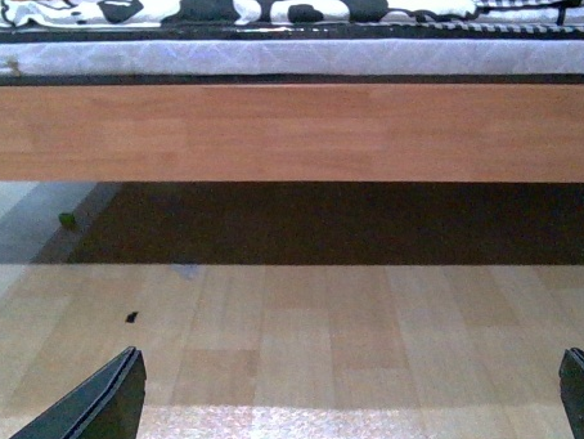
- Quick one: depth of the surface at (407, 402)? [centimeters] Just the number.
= 78.8
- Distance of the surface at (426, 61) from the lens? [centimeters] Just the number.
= 83.4
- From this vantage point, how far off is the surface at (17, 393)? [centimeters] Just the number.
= 82.7
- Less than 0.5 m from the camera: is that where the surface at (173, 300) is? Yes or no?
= No
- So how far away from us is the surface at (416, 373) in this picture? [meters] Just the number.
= 0.851
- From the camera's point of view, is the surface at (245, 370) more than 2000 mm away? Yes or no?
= No
